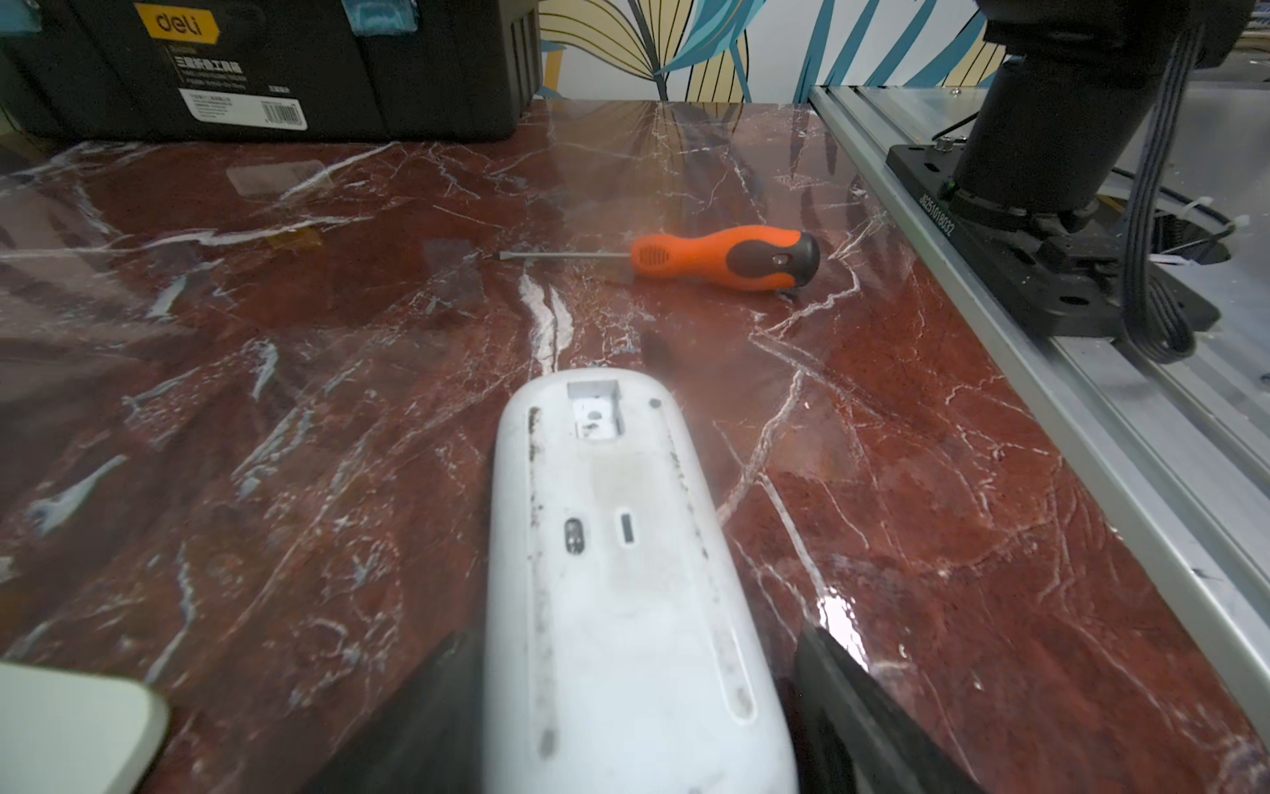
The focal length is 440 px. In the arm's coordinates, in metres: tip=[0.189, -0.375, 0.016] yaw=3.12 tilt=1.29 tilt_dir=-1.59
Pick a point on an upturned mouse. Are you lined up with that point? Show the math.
Upturned mouse: at (613, 524)
Going straight down, the gripper lands at: (635, 644)
Gap right in the image ~ -0.004 m
Gap up in the image ~ 0.018 m
Image right, in the arm's axes = (cos(yaw), sin(yaw)) = (cos(3.12), sin(3.12)) = (-1.000, 0.022)
Image up, in the arm's axes = (-sin(yaw), cos(yaw)) = (-0.022, -1.000)
Move = gap right * image right + gap up * image up = -0.004 * (-1.000, 0.022) + 0.018 * (-0.022, -1.000) = (0.004, -0.018) m
Goal = tip + move = (0.189, -0.375) + (0.004, -0.018) = (0.193, -0.393) m
Length of the move = sqrt(0.004**2 + (-0.018)**2) = 0.018 m
Lined up (within 0.02 m)? 0.018 < 0.02, so yes
